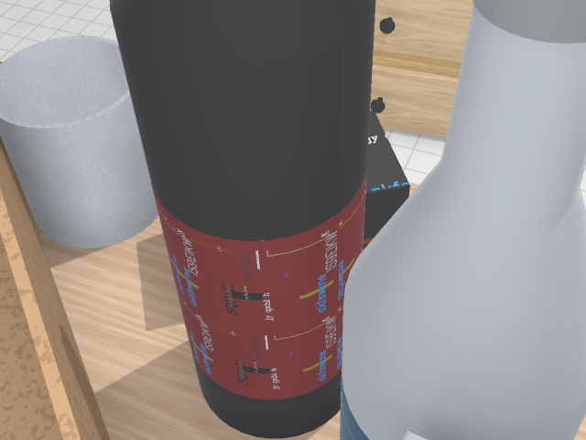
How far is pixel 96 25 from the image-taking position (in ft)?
5.810

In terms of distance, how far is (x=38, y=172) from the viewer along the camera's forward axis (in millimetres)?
438

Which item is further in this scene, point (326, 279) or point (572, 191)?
point (326, 279)

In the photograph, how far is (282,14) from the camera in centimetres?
21.7

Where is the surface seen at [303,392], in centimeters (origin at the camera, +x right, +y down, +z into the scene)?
(0.5, 8.3, 36.1)

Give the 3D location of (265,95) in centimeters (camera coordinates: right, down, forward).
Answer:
(-0.8, -3.8, 22.8)

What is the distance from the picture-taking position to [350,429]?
24.1cm

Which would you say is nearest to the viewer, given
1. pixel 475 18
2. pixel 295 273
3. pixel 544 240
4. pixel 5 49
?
pixel 475 18

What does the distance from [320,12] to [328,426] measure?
0.790 feet

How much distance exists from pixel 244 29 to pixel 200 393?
24.6 centimetres

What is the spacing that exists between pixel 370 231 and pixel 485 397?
250 mm

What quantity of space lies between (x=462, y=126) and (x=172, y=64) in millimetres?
101

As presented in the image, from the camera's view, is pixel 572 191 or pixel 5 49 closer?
pixel 572 191

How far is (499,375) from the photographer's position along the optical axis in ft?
0.599

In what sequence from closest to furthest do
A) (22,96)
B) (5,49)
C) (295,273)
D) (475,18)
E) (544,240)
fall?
1. (475,18)
2. (544,240)
3. (295,273)
4. (22,96)
5. (5,49)

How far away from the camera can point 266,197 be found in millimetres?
260

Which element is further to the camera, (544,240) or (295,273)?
(295,273)

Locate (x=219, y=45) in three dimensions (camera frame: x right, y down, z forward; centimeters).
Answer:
(-2.1, -5.0, 21.8)

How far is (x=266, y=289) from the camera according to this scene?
297mm

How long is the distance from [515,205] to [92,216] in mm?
346

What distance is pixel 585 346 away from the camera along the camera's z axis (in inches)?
7.38

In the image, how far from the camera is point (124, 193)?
462 mm

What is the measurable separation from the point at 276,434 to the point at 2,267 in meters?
0.209
